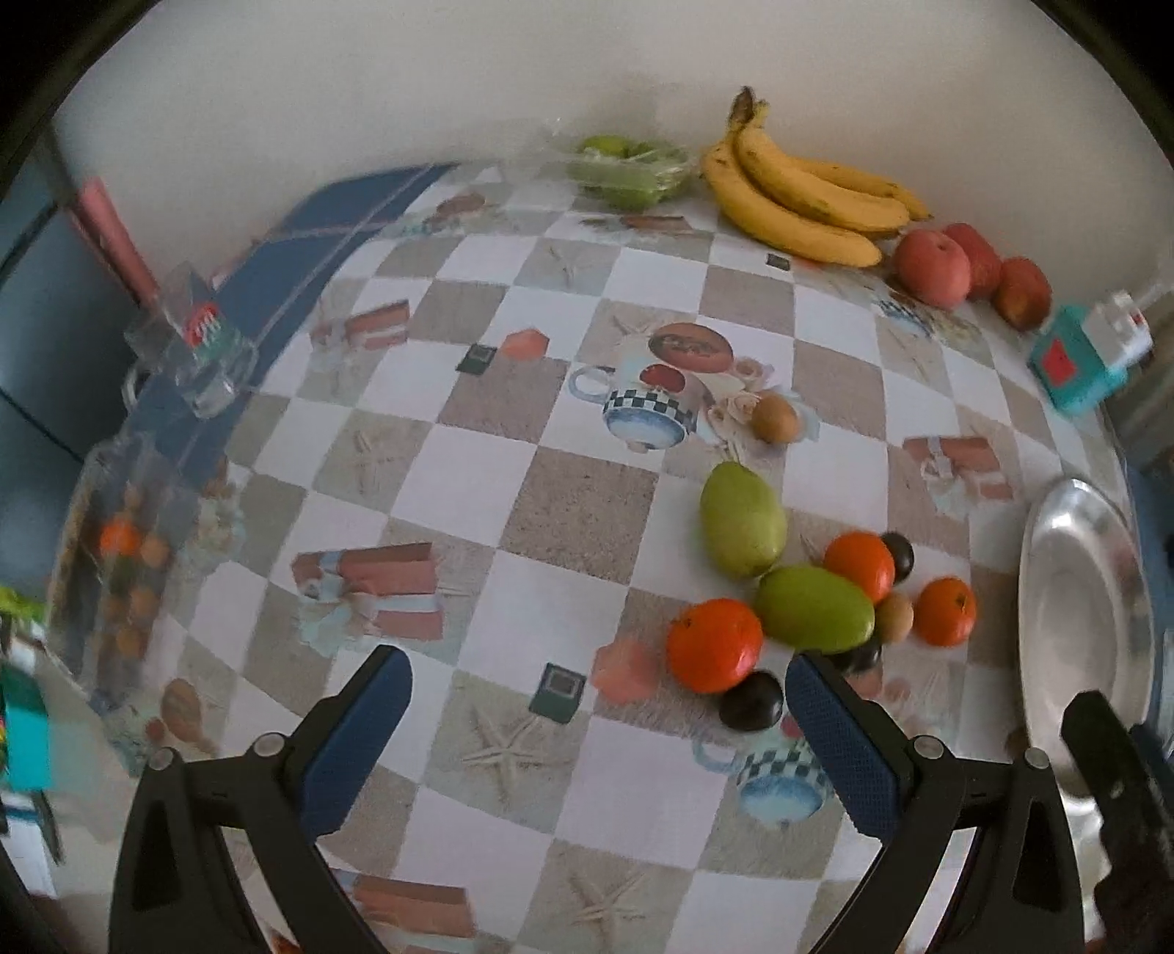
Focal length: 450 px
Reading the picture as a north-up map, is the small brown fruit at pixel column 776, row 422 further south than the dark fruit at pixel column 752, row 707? no
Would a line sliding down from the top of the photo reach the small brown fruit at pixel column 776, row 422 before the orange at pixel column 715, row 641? yes
